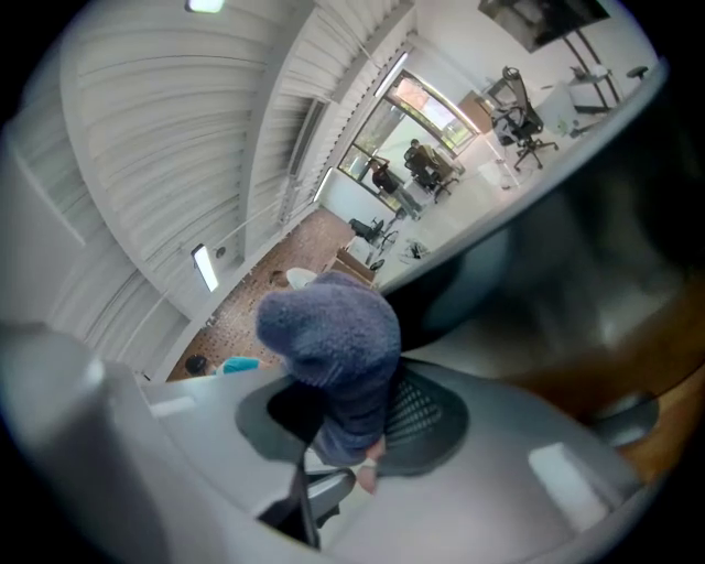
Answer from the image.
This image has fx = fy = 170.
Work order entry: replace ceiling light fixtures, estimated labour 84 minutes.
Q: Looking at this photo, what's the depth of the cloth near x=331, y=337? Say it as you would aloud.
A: Seven centimetres.
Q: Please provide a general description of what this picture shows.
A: A tilted wide-angle view shows a fuzzy bluish-grey item close to the camera between grey gripper parts, with an office containing people, desk chairs and large windows in the background.
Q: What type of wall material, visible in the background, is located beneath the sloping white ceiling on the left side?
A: Brick
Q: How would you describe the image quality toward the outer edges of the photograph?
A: The outer edges are blurred and distorted, and the corners fade to black.
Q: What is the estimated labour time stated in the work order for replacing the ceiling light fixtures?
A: 84 minutes
